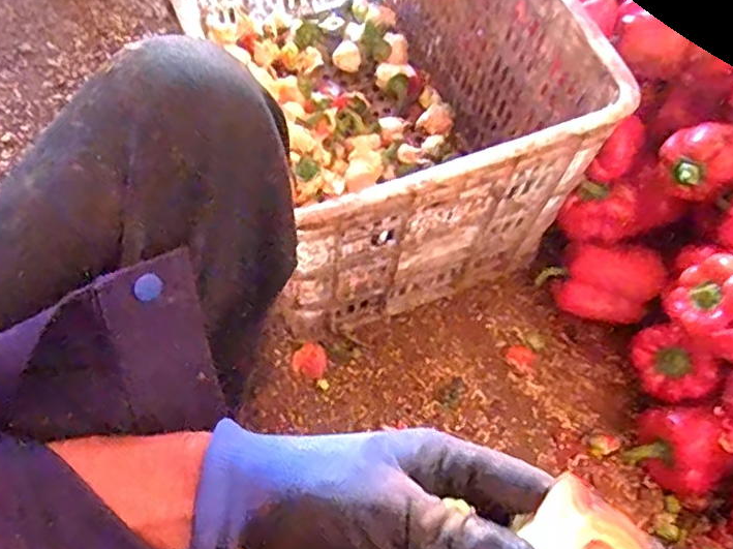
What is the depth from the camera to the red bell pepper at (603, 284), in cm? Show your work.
Opposite edges: (553, 284), (665, 284)
Physical size across the view ≈ 13.5 cm
Size in the image = 665 - 553 = 112 px
Focal length ≈ 660 px
Distance from the camera = focal length · physical size / size in the image = 660 · 13.5 / 112 = 79.6 cm
